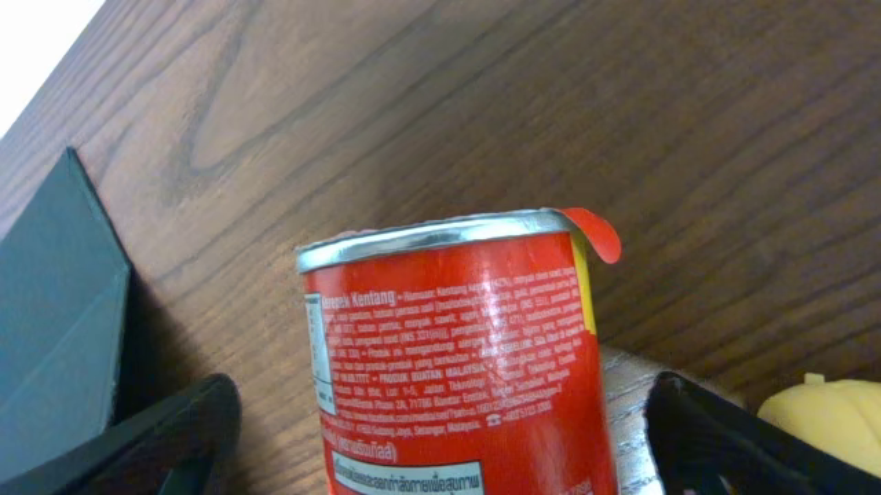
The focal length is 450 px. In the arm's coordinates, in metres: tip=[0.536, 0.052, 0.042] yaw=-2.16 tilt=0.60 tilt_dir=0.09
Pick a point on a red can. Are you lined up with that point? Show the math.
Red can: at (450, 311)
Going straight down, the gripper lands at: (435, 409)
Error right in the image ≈ 0.010 m
Error up in the image ≈ 0.023 m
Image right, in the arm's axes = (cos(yaw), sin(yaw)) = (cos(-2.16), sin(-2.16)) = (-0.556, -0.831)
Image up, in the arm's axes = (-sin(yaw), cos(yaw)) = (0.831, -0.556)
Move = error right · image right + error up · image up = 0.010 · (-0.556, -0.831) + 0.023 · (0.831, -0.556) = (0.014, -0.021) m
Goal = tip + move = (0.536, 0.052) + (0.014, -0.021) = (0.550, 0.031) m
Length of the move = √(0.014² + (-0.021)²) = 0.025 m
Lined up (within 0.02 m)? 0.025 ≥ 0.02, so no
